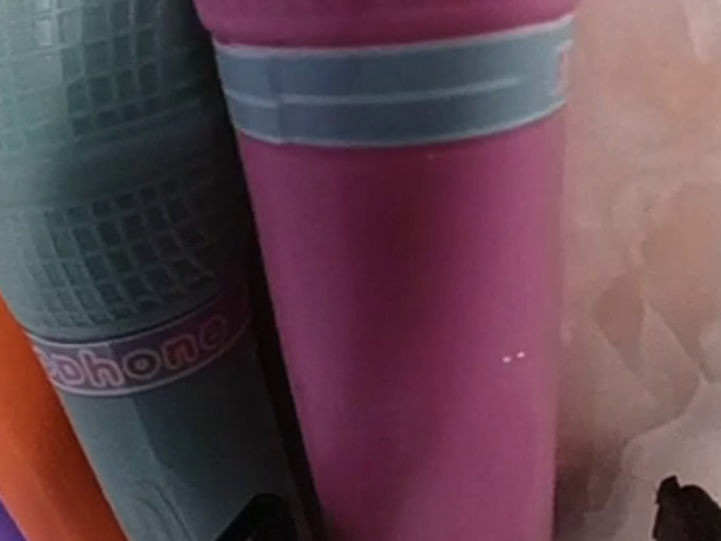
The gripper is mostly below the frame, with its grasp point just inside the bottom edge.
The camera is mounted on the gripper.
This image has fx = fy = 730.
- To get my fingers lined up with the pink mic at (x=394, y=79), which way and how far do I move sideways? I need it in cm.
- left by 0.8 centimeters
